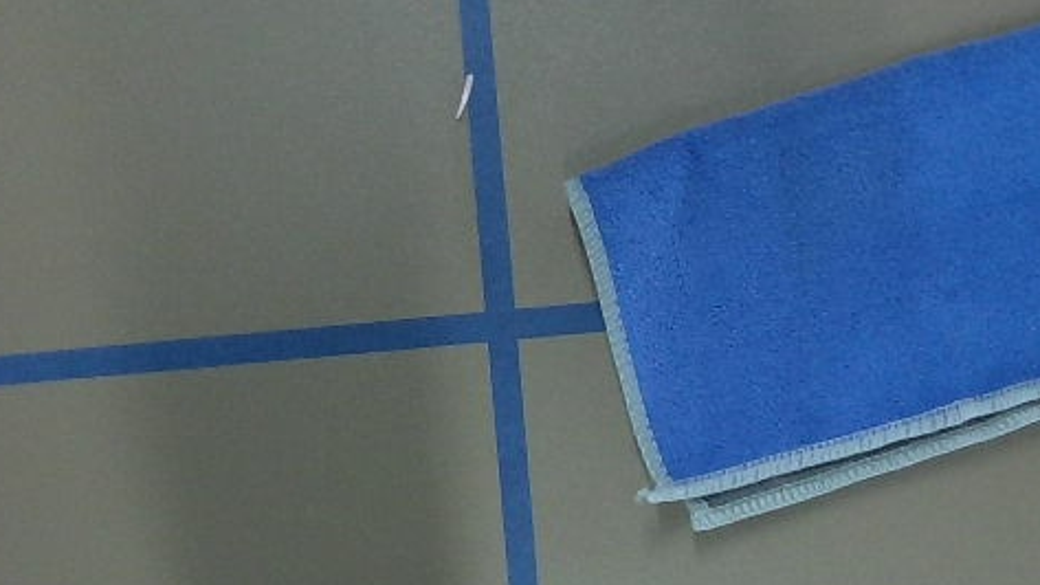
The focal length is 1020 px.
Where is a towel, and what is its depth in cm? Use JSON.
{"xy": [957, 238], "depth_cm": 32.5}
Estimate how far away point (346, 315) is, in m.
0.337
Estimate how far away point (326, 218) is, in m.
0.335
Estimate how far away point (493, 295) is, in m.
0.336
